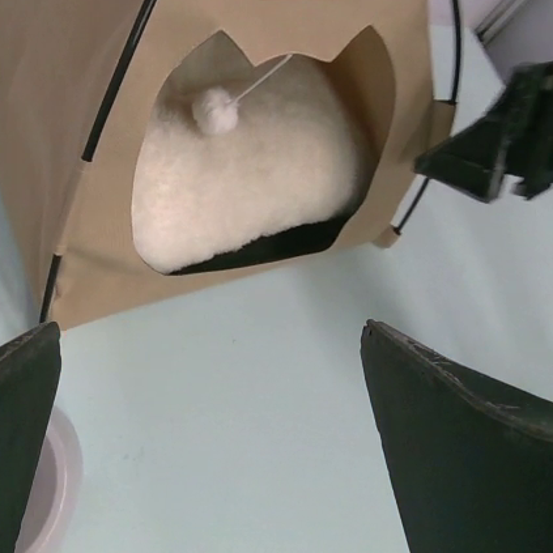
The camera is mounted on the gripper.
**Is the tent near x=56, y=111 left or right of the robot hand? Format: JSON**
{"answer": "left"}

**What forward advance puts the fingertips level with the tent near x=56, y=111, in inches? Format: JSON**
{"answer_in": 8.4}

